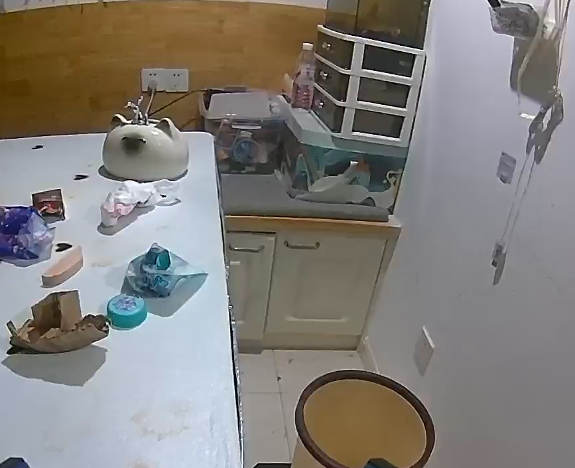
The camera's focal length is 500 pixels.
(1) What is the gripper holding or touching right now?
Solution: The gripper isn't holding or touching anything.
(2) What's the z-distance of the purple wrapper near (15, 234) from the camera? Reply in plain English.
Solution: That's 664 mm.
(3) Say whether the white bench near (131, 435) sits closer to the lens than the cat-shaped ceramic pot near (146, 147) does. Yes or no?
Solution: Yes.
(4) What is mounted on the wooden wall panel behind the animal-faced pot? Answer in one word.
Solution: Socket
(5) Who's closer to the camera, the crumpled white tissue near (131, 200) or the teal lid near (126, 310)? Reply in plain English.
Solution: The nearer one is the teal lid.
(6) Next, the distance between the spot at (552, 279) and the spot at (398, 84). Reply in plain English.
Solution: Estimated: 733 mm.
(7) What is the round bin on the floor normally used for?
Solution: It is normally used for collecting rubbish.
